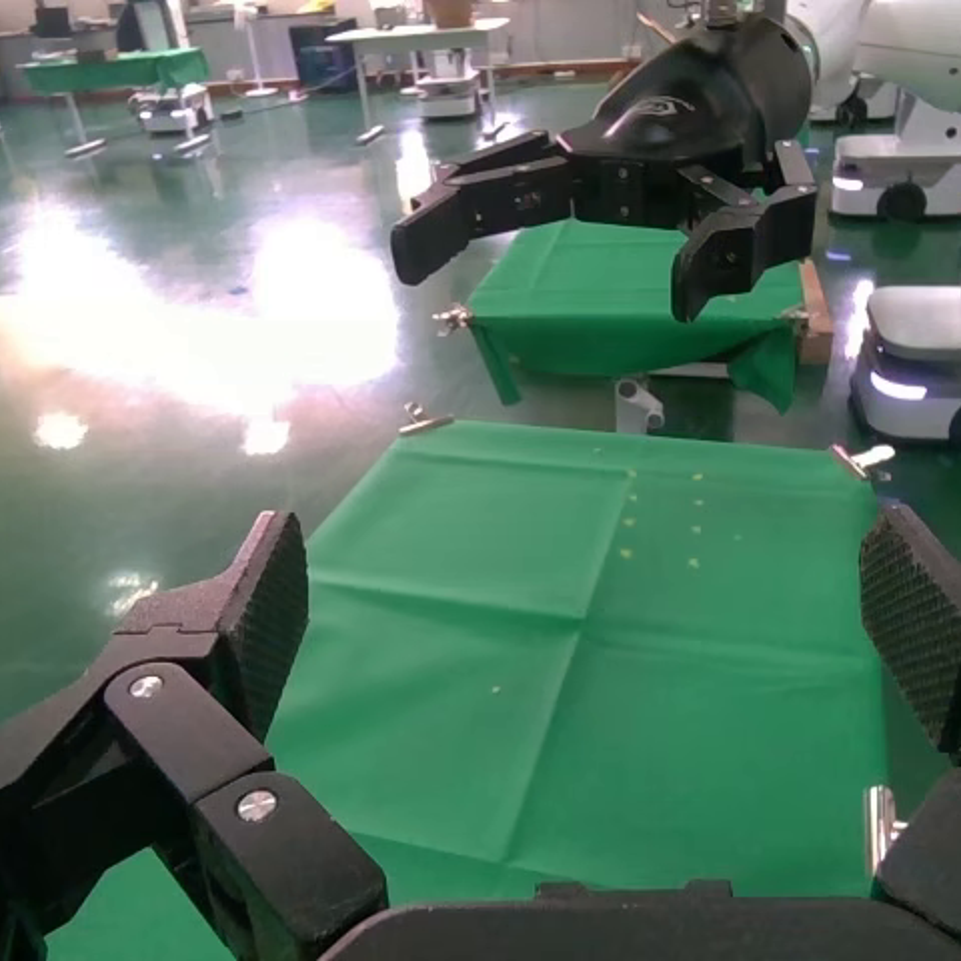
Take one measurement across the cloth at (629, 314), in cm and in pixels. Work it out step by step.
True span ≈ 49.2 cm
Edge pixels: (471, 310), (783, 319)
Span in the image = √((783 - 471)² + (319 - 310)²) = 312 px
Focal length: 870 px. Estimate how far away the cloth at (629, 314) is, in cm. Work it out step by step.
Distance from the camera = focal length × true span / span in the image = 870 × 49.2 / 312 = 137.2 cm
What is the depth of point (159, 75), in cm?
509.1
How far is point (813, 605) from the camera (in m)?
0.804
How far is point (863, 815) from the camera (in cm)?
61.9
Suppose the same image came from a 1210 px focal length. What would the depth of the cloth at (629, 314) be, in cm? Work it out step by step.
Distance from the camera = focal length × true span / span in the image = 1210 × 49.2 / 312 = 190.8 cm
